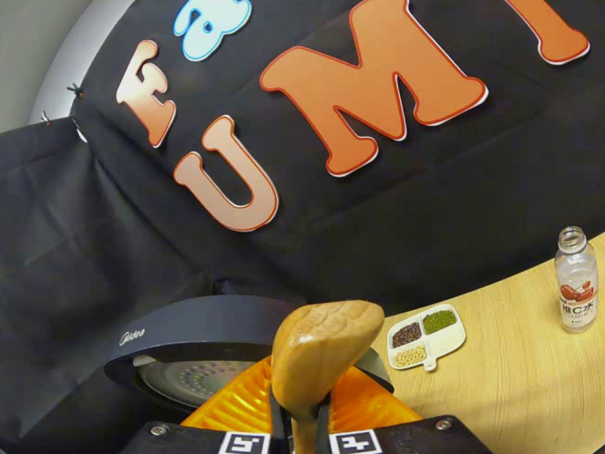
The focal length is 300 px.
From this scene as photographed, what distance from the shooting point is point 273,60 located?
50.3 cm

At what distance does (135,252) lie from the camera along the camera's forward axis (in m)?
0.809

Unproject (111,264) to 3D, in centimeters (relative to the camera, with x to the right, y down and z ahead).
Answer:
(-56.5, 13.0, 73.2)

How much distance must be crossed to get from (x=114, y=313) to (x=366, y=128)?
0.816 metres

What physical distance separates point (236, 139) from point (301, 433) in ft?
2.078

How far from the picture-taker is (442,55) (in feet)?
1.262

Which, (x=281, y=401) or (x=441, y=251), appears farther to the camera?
(x=441, y=251)

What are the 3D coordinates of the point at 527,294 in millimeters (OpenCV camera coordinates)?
(438, 149, 433)

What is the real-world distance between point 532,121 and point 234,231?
2.424 ft

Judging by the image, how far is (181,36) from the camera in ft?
1.753

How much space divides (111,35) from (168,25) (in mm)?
280

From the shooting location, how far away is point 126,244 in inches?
31.53

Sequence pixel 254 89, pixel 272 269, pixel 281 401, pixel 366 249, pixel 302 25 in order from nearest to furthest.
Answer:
pixel 281 401 < pixel 302 25 < pixel 254 89 < pixel 366 249 < pixel 272 269

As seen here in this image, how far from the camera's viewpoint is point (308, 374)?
0.280ft

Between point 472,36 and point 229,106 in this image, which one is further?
point 229,106

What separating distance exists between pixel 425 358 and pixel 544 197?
16.44 inches

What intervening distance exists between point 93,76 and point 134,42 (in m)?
0.242

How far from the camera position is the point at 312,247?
27.16 inches

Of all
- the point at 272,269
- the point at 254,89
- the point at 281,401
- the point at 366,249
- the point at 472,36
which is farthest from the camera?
the point at 272,269

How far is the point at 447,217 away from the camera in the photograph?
0.537 metres

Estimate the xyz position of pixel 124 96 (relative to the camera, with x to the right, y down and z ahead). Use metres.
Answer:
(-0.525, -0.437, 0.668)

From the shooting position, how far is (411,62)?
415 millimetres

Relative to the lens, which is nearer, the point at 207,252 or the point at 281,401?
the point at 281,401
